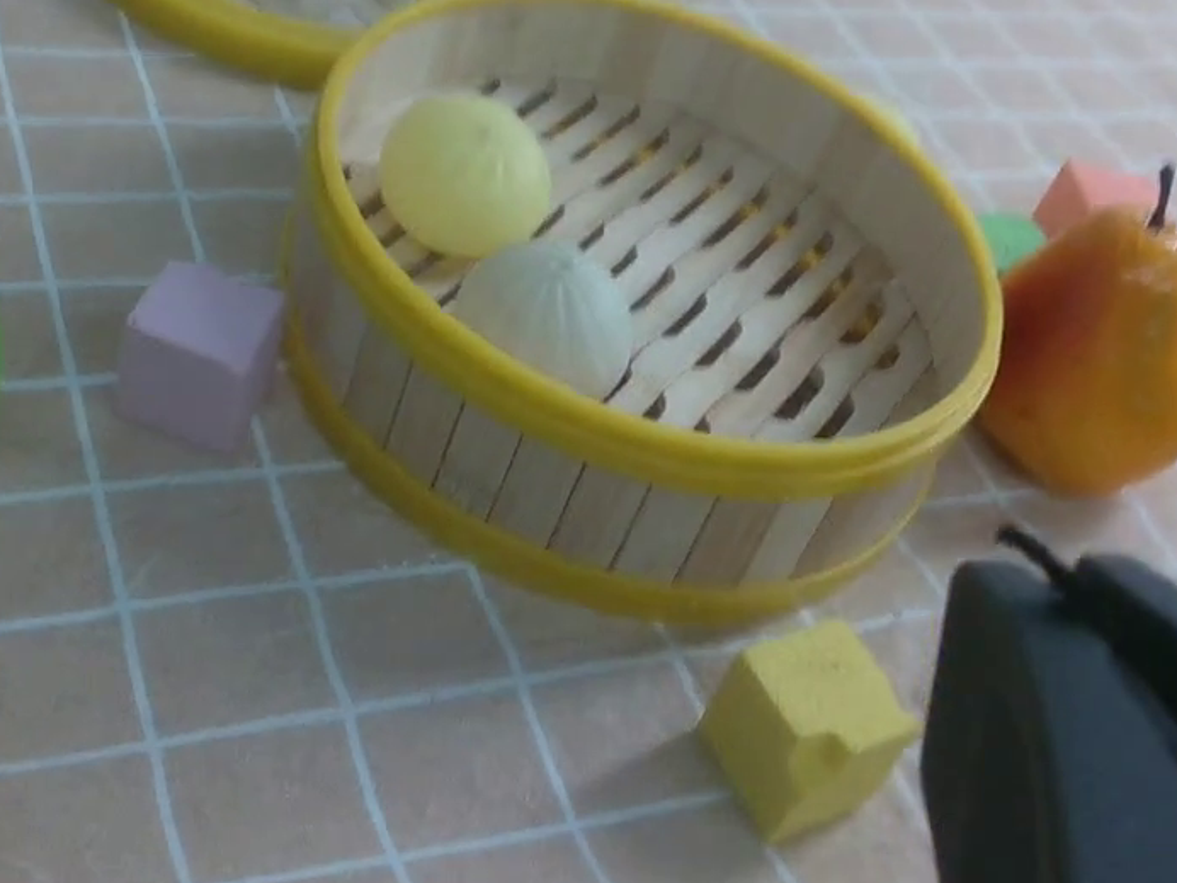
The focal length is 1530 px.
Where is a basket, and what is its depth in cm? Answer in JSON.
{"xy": [701, 499], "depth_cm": 38.9}
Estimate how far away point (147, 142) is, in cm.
50.1
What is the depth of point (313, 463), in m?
0.426
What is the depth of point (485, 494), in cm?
40.5
